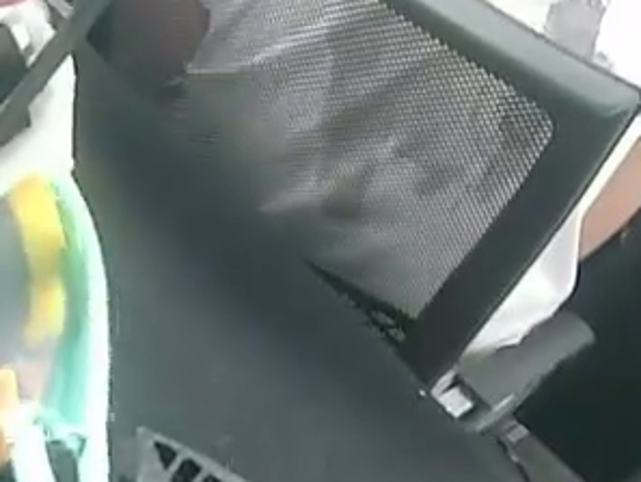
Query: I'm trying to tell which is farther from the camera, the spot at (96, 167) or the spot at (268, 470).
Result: I'd go with the spot at (96, 167).
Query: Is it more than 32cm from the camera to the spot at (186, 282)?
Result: Yes
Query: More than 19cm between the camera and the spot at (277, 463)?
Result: Yes
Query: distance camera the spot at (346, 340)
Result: The depth is 56cm.
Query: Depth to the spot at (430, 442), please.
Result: The spot at (430, 442) sits about 53cm away.
